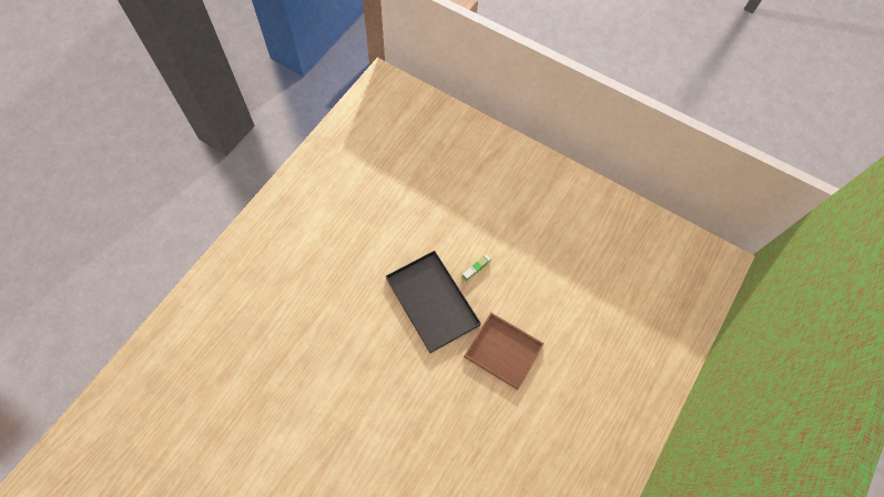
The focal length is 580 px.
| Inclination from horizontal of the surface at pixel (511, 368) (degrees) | 0 |
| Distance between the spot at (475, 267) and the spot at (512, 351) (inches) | 7 |
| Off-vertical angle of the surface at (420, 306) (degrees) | 90 |
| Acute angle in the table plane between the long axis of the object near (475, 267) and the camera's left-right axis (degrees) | 42 |
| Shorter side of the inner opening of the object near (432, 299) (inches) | 5 |
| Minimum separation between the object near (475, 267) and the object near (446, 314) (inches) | 1 |
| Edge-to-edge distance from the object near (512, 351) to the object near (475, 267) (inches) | 3 |
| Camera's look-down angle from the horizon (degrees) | 65 |
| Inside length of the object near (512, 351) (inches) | 4 |
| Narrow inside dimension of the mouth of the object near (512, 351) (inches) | 4 |
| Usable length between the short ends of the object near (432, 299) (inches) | 7 |
